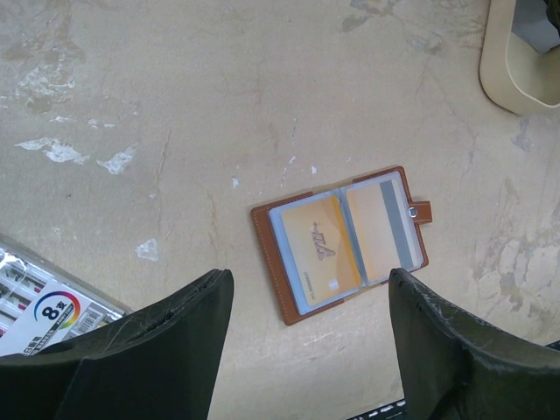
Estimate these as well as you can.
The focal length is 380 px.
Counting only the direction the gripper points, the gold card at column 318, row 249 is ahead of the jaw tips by 11.6 cm.
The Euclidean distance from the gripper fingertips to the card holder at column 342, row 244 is 18.8 cm.
